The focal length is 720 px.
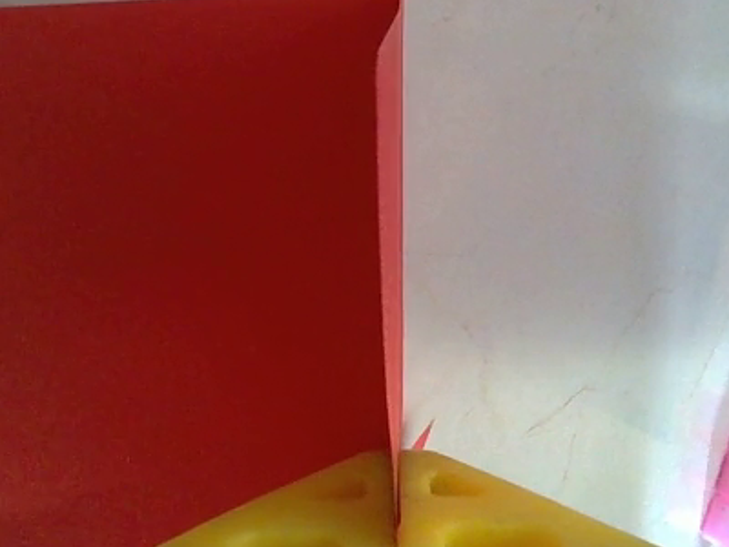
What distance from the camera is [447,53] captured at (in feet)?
0.502

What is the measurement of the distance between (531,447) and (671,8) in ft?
0.492

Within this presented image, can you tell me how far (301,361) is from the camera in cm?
14.0

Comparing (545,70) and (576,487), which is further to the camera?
(576,487)

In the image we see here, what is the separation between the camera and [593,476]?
286mm

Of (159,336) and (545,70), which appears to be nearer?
(159,336)

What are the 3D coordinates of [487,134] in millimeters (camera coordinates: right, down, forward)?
(30, -34, 172)

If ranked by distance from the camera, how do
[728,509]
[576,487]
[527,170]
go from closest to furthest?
1. [527,170]
2. [576,487]
3. [728,509]

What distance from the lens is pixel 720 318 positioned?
0.353 meters

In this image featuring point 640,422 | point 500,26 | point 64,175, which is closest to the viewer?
point 64,175

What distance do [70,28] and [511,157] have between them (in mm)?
116

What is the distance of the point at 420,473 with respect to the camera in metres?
0.084

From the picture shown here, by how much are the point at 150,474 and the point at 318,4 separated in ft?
0.282

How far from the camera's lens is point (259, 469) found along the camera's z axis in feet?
0.464

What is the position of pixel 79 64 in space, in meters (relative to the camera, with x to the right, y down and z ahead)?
(-0.039, -0.029, 0.097)

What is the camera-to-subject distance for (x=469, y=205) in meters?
0.175

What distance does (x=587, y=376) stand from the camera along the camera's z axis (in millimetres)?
255

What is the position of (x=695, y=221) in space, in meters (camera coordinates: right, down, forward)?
(0.136, -0.021, 0.289)

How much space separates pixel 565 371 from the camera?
24.0 cm

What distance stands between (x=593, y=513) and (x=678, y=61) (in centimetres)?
18.2

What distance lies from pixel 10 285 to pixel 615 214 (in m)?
0.189

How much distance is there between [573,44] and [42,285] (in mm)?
146

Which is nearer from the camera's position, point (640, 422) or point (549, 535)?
point (549, 535)
